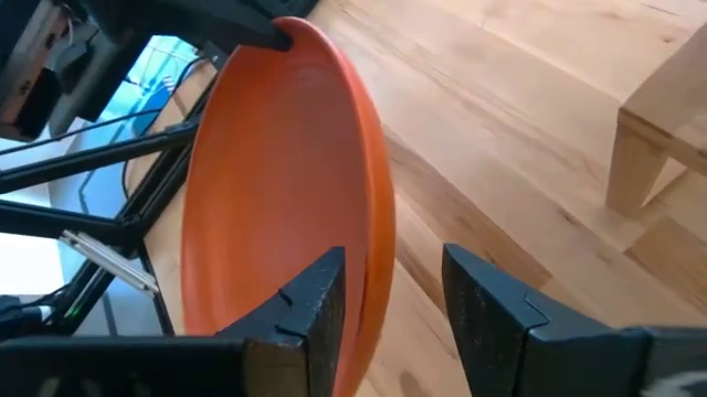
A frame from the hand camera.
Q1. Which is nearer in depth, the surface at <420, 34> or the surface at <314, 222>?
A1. the surface at <314, 222>

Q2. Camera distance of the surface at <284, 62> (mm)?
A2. approx. 176 millimetres

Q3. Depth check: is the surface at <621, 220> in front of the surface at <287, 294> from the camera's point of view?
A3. no

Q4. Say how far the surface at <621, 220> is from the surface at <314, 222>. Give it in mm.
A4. approx. 233 millimetres

